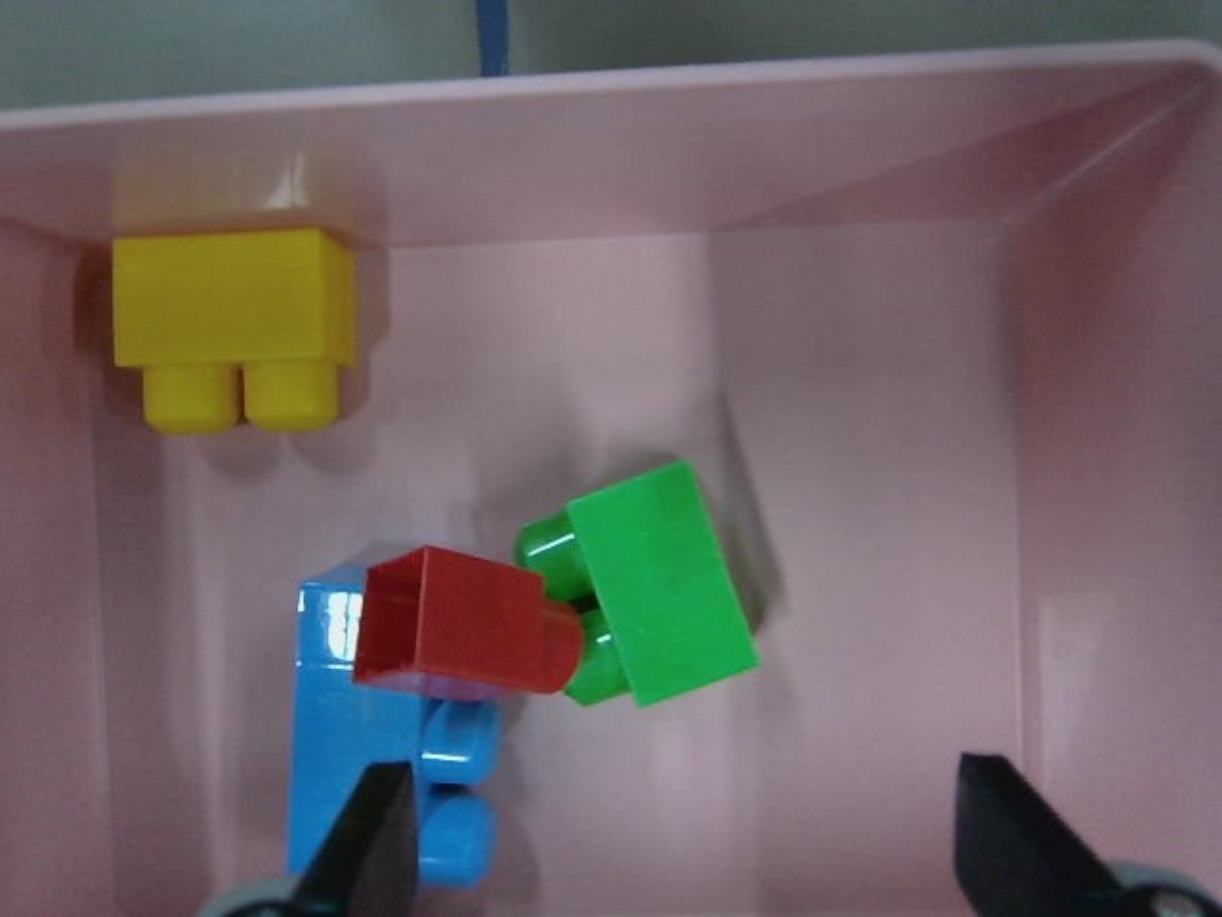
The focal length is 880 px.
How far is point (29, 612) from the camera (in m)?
0.268
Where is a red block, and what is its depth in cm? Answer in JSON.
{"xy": [455, 625], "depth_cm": 20.9}
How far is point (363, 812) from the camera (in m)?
0.126
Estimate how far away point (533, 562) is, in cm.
25.9
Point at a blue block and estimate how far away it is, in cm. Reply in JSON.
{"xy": [350, 726], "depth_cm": 25.7}
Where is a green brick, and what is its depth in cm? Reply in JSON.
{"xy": [634, 543], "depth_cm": 25.2}
